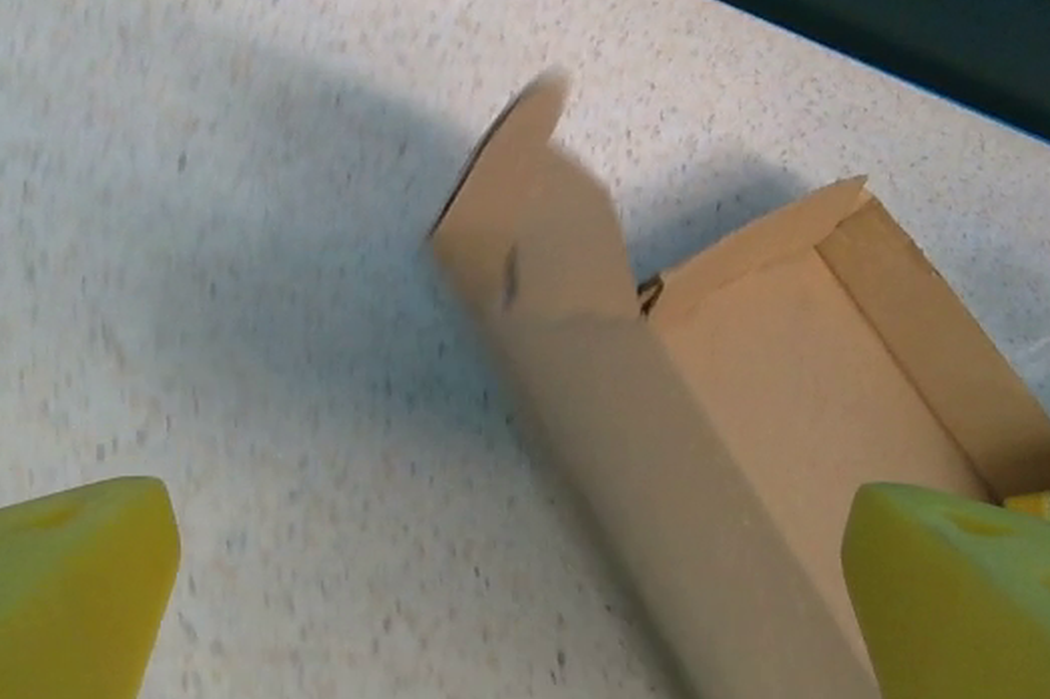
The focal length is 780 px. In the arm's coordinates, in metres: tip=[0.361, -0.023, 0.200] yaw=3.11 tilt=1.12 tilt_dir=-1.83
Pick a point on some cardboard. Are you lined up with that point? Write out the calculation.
Cardboard: pixel (808, 384)
Where the gripper would land, going straight down: (249, 664)
Offset right in the picture ≈ 0.240 m
Offset up in the picture ≈ 0.133 m
Picture right, in the arm's axes = (cos(yaw), sin(yaw)) = (cos(3.11), sin(3.11)) = (-1.000, 0.032)
Picture up, in the arm's axes = (-sin(yaw), cos(yaw)) = (-0.032, -1.000)
Move = offset right × picture right + offset up × picture up = 0.240 × (-1.000, 0.032) + 0.133 × (-0.032, -1.000) = (-0.244, -0.125) m
Target = tip + move = (0.361, -0.023) + (-0.244, -0.125) = (0.117, -0.148) m
Length of the move = √((-0.244)² + (-0.125)²) = 0.274 m
Lined up (within 0.02 m)? 0.274 ≥ 0.02, so no
